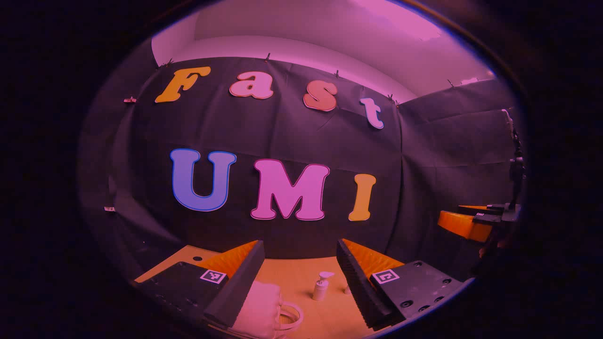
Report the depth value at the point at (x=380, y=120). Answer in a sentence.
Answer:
From the lens, the point at (x=380, y=120) is about 89.8 cm away.
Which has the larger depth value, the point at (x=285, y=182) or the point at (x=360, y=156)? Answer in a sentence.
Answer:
From the camera's viewpoint, the farther of the point at (x=285, y=182) and the point at (x=360, y=156) is the point at (x=360, y=156).
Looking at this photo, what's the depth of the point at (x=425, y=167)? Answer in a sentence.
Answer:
The image puts the point at (x=425, y=167) at a depth of 73.9 cm.
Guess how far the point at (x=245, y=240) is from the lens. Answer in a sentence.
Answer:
The point at (x=245, y=240) sits 65.4 cm from the camera.
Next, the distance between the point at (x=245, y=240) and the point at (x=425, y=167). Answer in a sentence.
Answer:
The segment joining the point at (x=245, y=240) and the point at (x=425, y=167) has a length of 115.2 cm.
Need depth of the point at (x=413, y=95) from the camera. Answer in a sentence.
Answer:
The distance from the camera to the point at (x=413, y=95) is 206.3 cm.
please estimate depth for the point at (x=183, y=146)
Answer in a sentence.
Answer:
The range from the camera to the point at (x=183, y=146) is 56.0 cm.
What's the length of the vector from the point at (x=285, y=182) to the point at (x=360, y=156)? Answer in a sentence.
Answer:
The distance from the point at (x=285, y=182) to the point at (x=360, y=156) is 43.2 cm.
